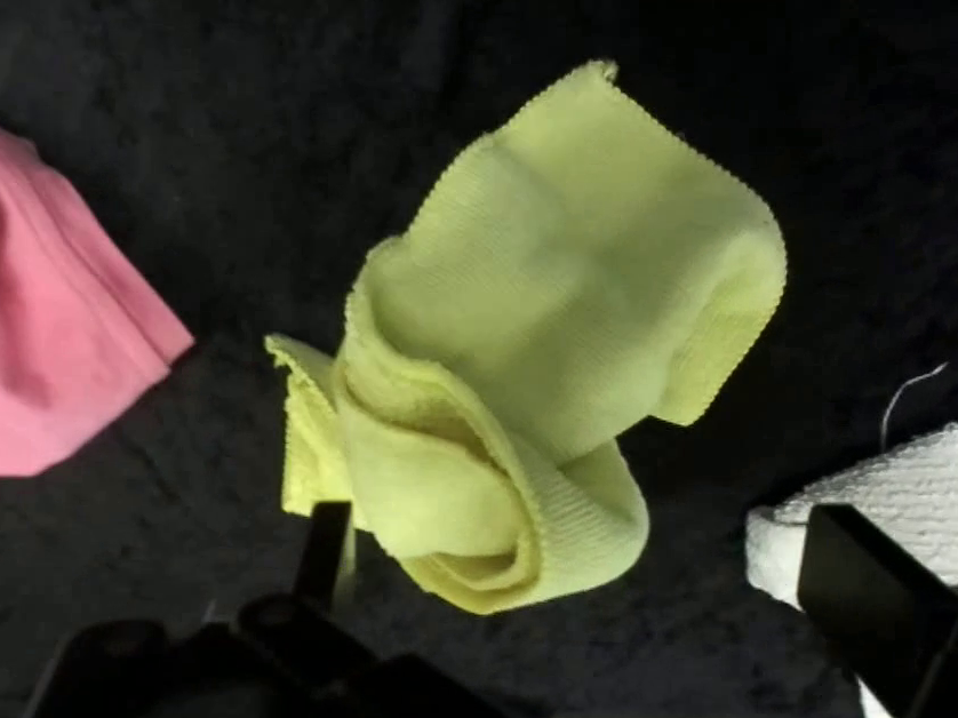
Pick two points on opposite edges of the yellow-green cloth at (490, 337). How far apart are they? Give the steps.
Physical size ≈ 10.5 cm
Opposite edges: (395, 237), (644, 500)
Size in pixels = √((644 - 395)² + (500 - 237)²) = 362 px
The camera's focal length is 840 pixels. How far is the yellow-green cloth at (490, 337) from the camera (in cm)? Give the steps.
Depth = focal length · physical size / size in pixels = 840 · 10.5 / 362 = 24.4 cm
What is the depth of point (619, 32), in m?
0.258
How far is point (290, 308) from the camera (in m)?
0.290
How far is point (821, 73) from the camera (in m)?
0.264
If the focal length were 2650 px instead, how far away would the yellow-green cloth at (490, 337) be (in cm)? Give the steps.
Depth = focal length · physical size / size in pixels = 2650 · 10.5 / 362 = 76.9 cm
